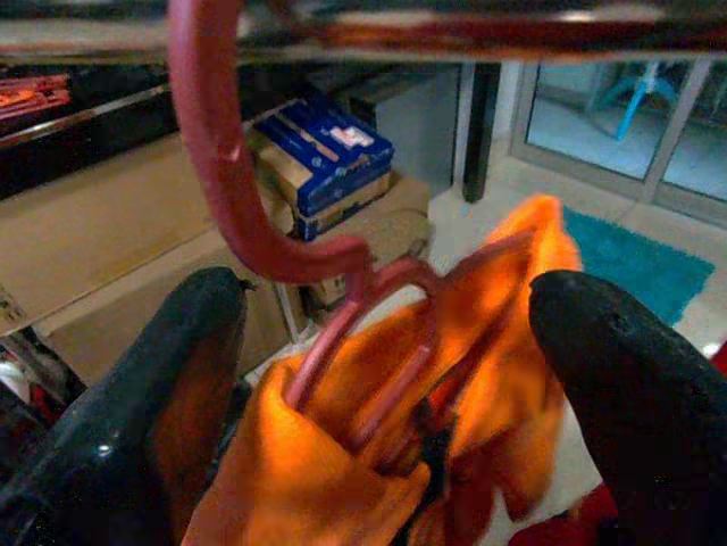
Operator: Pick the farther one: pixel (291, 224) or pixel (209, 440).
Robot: Pixel (291, 224).
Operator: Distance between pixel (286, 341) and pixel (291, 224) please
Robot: 32.6 cm.
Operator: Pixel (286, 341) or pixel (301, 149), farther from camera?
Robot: Pixel (286, 341).
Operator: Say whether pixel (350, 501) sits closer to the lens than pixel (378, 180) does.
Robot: Yes.
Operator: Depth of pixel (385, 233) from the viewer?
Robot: 108.3 cm.
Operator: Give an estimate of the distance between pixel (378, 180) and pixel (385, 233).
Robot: 13.0 cm.
